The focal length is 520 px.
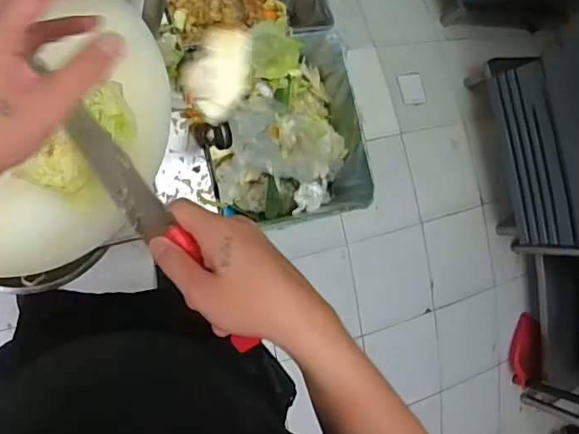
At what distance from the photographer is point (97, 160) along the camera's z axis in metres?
0.425

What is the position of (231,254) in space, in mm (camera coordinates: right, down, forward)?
(-42, 27, 372)

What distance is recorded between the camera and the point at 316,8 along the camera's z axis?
95.9 cm

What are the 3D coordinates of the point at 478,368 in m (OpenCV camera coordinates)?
(0.735, 0.515, 1.770)

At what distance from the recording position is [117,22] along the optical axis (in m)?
0.499

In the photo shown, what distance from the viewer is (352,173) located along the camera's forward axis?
1.000 m

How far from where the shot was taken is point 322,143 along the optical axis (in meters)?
0.959

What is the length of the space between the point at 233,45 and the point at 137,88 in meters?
0.181

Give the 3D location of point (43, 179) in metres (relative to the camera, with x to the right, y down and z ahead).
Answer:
(-0.228, -0.038, 0.444)

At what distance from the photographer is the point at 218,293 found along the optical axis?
37.0cm

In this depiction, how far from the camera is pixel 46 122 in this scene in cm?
27.7

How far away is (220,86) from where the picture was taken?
36.5cm

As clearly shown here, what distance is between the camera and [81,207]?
19.46 inches
